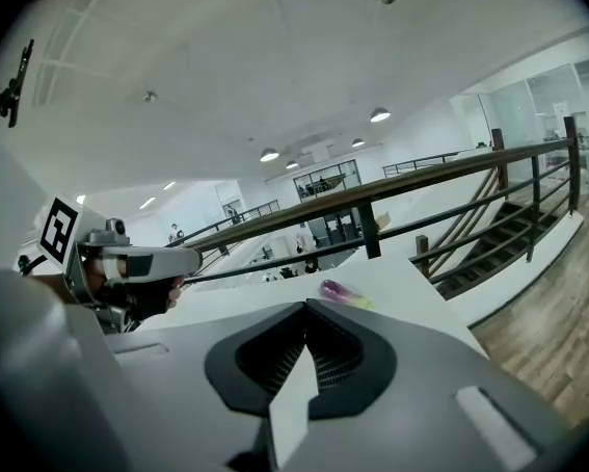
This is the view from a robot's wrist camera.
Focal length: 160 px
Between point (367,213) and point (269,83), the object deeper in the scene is point (269,83).
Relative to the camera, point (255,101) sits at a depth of 2.7 m.
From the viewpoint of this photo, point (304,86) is 2.7 m away.
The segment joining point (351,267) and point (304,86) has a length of 4.1 m.
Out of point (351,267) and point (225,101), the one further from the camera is point (225,101).
